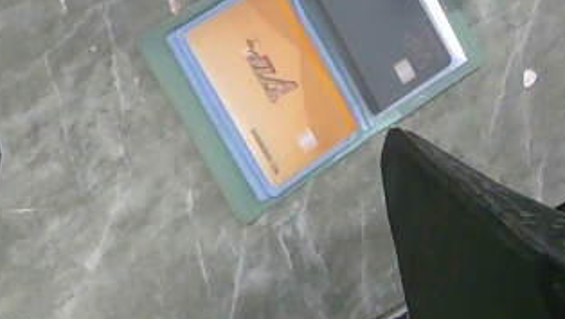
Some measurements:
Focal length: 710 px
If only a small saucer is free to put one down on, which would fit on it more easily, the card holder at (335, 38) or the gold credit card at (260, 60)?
the gold credit card

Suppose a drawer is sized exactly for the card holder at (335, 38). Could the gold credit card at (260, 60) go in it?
yes

